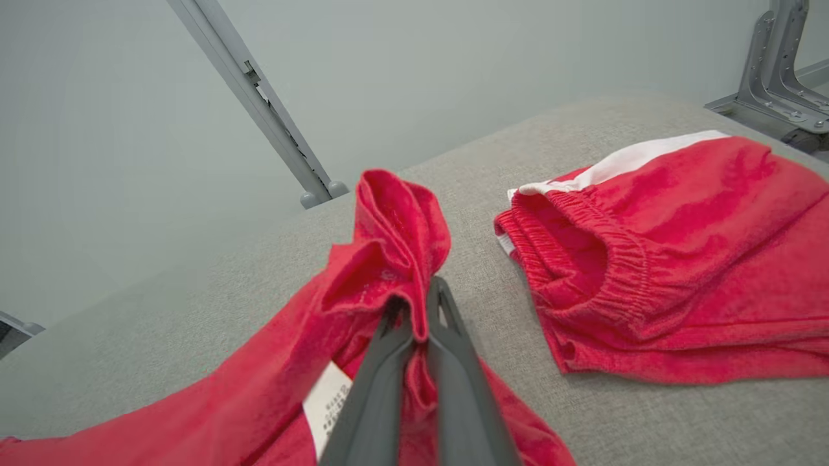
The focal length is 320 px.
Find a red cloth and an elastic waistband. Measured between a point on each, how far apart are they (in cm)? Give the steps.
Red cloth: at (395, 220), depth ≈ 11.5 cm
Elastic waistband: at (628, 268), depth ≈ 12.7 cm
Difference across the image ≈ 9.5 cm
Depth difference = 12.7 − 11.5 = 1.2 cm
Distance = √(difference across the image² + depth difference²) = √(9.5² + 1.2²) = 9.6 cm
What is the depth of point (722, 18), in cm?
57.3
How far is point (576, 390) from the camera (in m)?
0.152
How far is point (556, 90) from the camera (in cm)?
63.7
